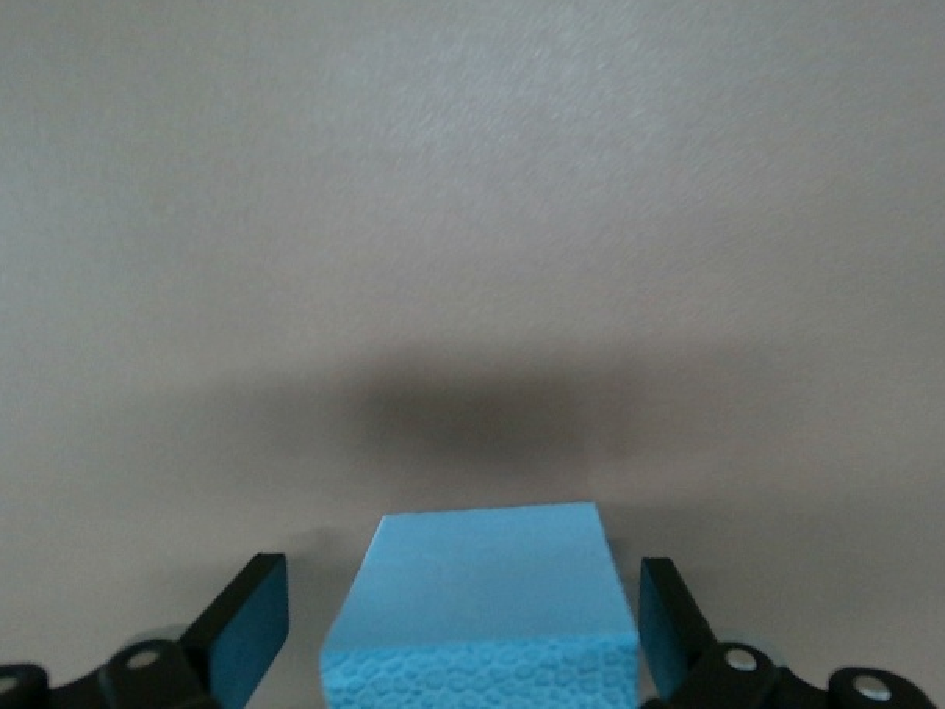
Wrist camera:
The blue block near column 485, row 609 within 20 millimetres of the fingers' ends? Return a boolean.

false

